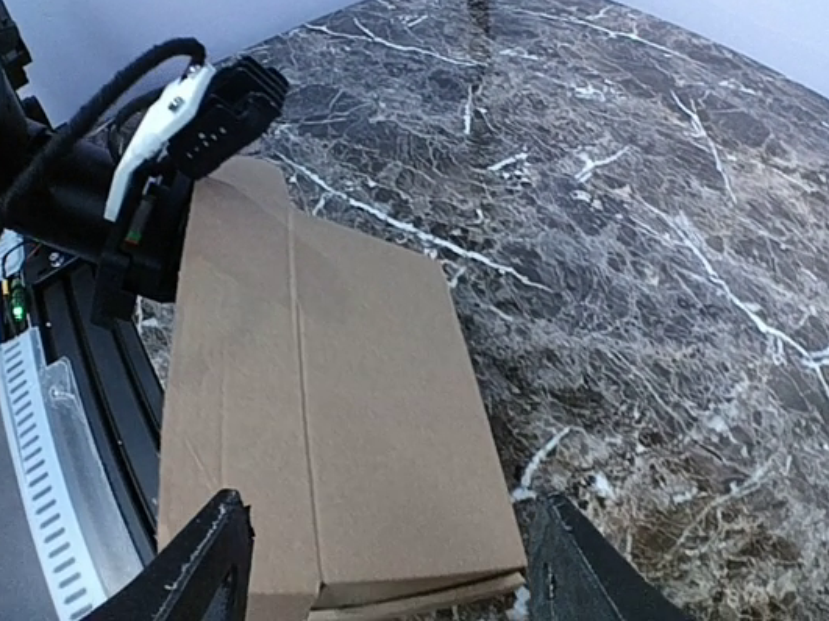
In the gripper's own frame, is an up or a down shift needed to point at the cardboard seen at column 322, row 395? down
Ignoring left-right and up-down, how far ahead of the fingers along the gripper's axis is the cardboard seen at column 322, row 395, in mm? 91 millimetres
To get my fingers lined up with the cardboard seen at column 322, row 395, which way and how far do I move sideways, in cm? left: 2.6 centimetres
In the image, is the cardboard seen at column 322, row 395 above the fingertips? yes
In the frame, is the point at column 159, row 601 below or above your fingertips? below
